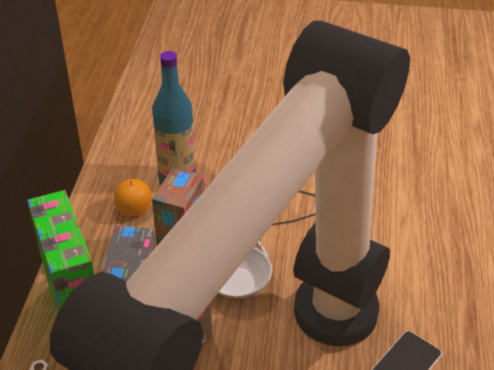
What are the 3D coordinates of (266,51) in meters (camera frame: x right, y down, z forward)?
(0.049, -0.331, 2.012)

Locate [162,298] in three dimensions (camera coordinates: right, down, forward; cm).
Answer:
(-8.8, 11.8, 84.4)

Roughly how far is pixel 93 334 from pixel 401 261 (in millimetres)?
815

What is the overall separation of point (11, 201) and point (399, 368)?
1.217 m

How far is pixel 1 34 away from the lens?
197.2 centimetres

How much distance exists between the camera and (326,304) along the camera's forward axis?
1.342 metres

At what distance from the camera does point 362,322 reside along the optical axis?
53.43 inches

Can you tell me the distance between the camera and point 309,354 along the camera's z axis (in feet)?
4.436

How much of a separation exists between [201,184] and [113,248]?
23.2cm

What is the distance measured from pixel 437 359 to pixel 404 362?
0.055 meters

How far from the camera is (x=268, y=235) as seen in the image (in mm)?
1551

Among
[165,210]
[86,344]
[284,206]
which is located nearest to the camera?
[86,344]

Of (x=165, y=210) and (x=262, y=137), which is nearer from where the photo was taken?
(x=262, y=137)

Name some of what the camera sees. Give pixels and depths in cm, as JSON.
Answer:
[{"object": "bottle", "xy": [172, 122], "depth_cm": 151.7}]

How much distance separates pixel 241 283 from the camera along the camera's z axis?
57.43 inches

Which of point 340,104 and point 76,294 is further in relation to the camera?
point 340,104

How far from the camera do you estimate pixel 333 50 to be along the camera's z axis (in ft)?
3.193

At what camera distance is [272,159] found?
91.7 cm
